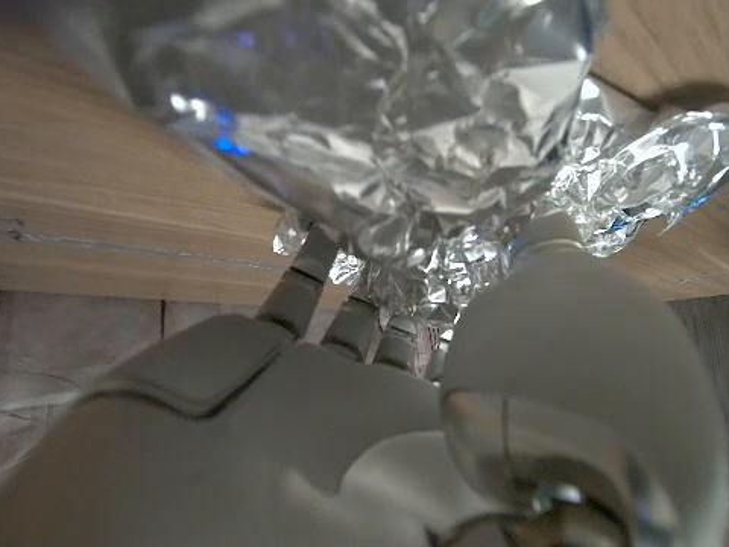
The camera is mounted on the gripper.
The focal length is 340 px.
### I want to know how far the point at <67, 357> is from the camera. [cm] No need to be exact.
47 cm

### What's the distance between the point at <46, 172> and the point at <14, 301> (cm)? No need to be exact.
40 cm

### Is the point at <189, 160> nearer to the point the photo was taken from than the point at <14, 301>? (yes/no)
yes

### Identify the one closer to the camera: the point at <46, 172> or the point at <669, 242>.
the point at <46, 172>

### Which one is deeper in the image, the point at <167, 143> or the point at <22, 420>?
the point at <22, 420>

